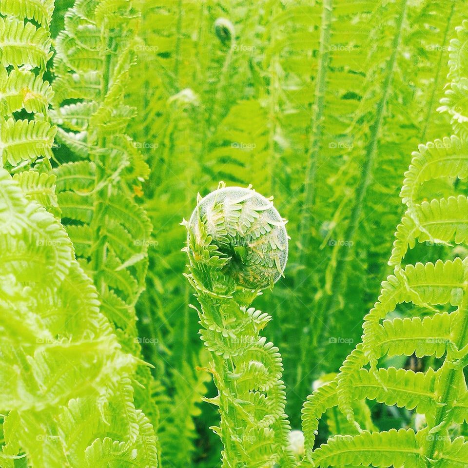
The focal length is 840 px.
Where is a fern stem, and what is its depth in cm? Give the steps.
Pixel: (100, 177)
Edges: (98, 290), (104, 27)
Apparent span = sqrt((104 - 98)^2 + (290 - 27)^2) = 263 px
Real span: about 13.0 cm
Distance = focal length * real span / apparent span = 840 * 13.0 / 263 = 41.5 cm
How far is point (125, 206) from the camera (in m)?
0.407
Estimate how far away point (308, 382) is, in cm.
54.3
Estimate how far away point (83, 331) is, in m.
0.264
